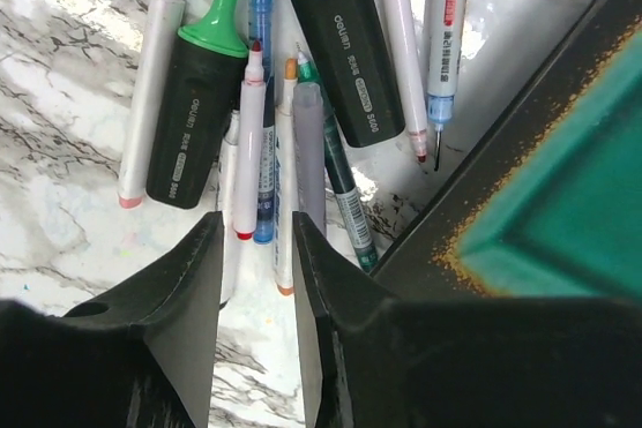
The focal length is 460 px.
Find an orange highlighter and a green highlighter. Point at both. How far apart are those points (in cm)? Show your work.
Orange highlighter: pixel (336, 35), depth ≈ 15.8 cm
Green highlighter: pixel (198, 109), depth ≈ 17.3 cm
Offset in the image plane ≈ 5.6 cm
Depth offset = 17.3 − 15.8 = 1.5 cm
Straight-line distance = √(offset in the image plane² + depth offset²) = √(5.6² + 1.5²) = 5.8 cm
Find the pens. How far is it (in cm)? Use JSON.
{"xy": [268, 149], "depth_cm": 18.6}
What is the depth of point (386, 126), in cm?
17.5
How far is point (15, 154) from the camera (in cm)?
20.3
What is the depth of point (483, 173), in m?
0.171
